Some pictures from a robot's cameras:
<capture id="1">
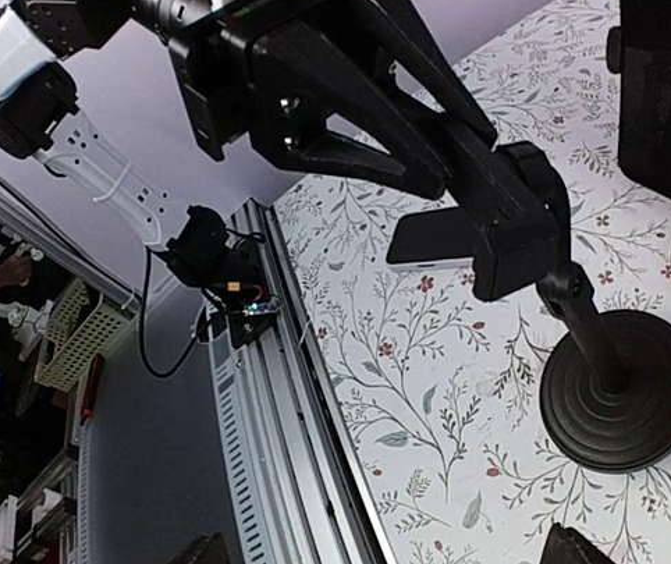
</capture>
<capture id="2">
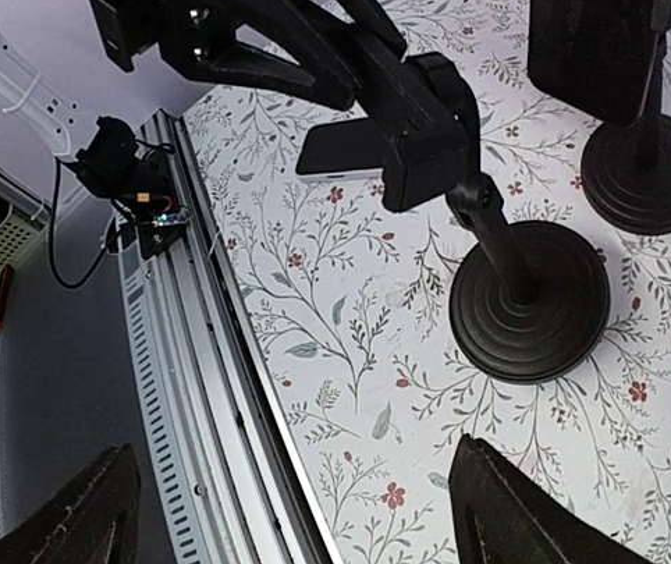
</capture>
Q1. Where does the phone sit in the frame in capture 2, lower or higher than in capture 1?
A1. higher

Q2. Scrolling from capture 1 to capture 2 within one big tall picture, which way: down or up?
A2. down

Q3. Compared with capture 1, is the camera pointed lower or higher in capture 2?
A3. lower

